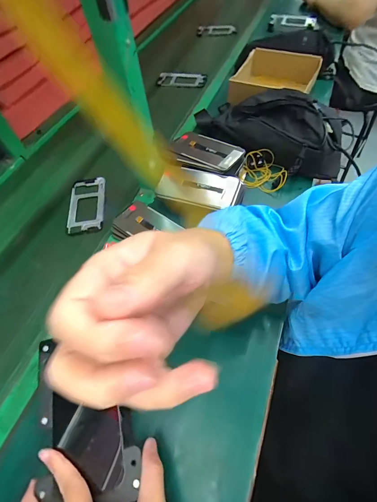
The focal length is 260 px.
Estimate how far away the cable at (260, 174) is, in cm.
54.4
